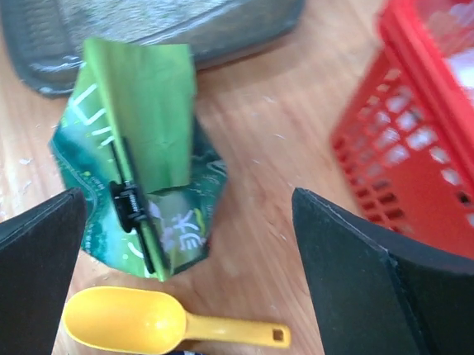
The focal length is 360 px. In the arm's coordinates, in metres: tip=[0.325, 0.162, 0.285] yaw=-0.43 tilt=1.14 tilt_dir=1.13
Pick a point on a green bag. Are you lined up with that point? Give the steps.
Green bag: pixel (130, 103)
Going straight down, the gripper lands at: (184, 225)
Error right in the image ≈ -0.042 m
Error up in the image ≈ 0.094 m
Image right, in the arm's axes = (cos(yaw), sin(yaw)) = (cos(-0.43), sin(-0.43)) = (0.909, -0.417)
Image up, in the arm's axes = (-sin(yaw), cos(yaw)) = (0.417, 0.909)
Move = error right × image right + error up × image up = -0.042 × (0.909, -0.417) + 0.094 × (0.417, 0.909) = (0.001, 0.103) m
New position = tip + move = (0.325, 0.162) + (0.001, 0.103) = (0.326, 0.265) m
Distance to move = √(0.001² + 0.103²) = 0.103 m
Lined up (within 0.02 m)? 0.103 ≥ 0.02, so no
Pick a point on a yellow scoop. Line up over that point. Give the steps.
Yellow scoop: pixel (128, 320)
Going straight down, the gripper lands at: (184, 225)
Error right in the image ≈ -0.060 m
Error up in the image ≈ -0.090 m
Image right, in the arm's axes = (cos(yaw), sin(yaw)) = (cos(-0.43), sin(-0.43)) = (0.909, -0.417)
Image up, in the arm's axes = (-sin(yaw), cos(yaw)) = (0.417, 0.909)
Move = error right × image right + error up × image up = -0.060 × (0.909, -0.417) + (-0.090) × (0.417, 0.909) = (-0.092, -0.057) m
New position = tip + move = (0.325, 0.162) + (-0.092, -0.057) = (0.233, 0.105) m
Distance to move = √((-0.092)² + (-0.057)²) = 0.108 m
Lined up before moving (within 0.02 m)? 0.108 ≥ 0.02, so no
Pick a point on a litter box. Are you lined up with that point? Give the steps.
Litter box: pixel (128, 4)
Going straight down, the gripper lands at: (184, 225)
Error right in the image ≈ -0.077 m
Error up in the image ≈ 0.300 m
Image right, in the arm's axes = (cos(yaw), sin(yaw)) = (cos(-0.43), sin(-0.43)) = (0.909, -0.417)
Image up, in the arm's axes = (-sin(yaw), cos(yaw)) = (0.417, 0.909)
Move = error right × image right + error up × image up = -0.077 × (0.909, -0.417) + 0.300 × (0.417, 0.909) = (0.055, 0.305) m
New position = tip + move = (0.325, 0.162) + (0.055, 0.305) = (0.380, 0.467) m
Distance to move = √(0.055² + 0.305²) = 0.310 m
Lined up (within 0.02 m)? 0.310 ≥ 0.02, so no
